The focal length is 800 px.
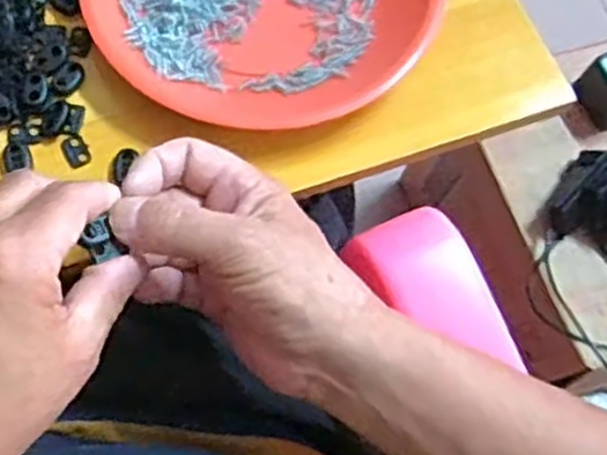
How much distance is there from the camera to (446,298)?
41.0cm

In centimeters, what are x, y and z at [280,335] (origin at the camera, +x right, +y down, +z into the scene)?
(-1.1, 4.4, 33.5)

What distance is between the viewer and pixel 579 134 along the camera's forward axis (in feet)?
2.474

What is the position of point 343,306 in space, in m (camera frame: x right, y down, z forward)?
(0.014, 0.032, 0.335)

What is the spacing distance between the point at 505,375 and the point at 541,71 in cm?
19.0

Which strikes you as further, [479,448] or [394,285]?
[394,285]

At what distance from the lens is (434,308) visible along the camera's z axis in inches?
16.04

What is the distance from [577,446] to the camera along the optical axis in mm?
348

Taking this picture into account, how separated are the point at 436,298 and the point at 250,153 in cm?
13.1

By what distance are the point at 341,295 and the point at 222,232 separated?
5.5cm

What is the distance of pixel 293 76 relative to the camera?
0.439 meters

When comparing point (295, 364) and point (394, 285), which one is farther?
point (394, 285)

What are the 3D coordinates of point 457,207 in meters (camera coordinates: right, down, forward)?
(0.140, -0.020, 0.800)

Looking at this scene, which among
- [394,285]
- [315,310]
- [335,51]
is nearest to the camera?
[315,310]

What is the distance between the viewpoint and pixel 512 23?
1.546 feet

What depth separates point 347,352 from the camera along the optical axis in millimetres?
337

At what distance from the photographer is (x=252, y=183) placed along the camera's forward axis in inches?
14.55

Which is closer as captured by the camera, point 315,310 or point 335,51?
point 315,310

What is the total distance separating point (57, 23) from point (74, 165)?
0.297 feet

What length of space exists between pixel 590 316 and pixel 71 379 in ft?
1.700

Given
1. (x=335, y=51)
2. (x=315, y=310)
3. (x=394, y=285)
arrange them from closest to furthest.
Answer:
(x=315, y=310) → (x=394, y=285) → (x=335, y=51)

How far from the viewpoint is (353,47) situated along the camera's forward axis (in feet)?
1.470

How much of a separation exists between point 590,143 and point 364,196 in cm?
28.6
